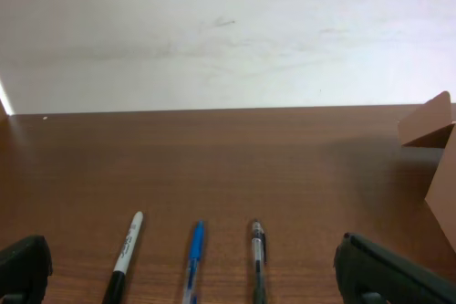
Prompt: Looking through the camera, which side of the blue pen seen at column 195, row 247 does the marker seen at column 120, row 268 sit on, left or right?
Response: left

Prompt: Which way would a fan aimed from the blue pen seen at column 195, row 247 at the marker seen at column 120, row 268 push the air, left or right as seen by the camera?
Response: left

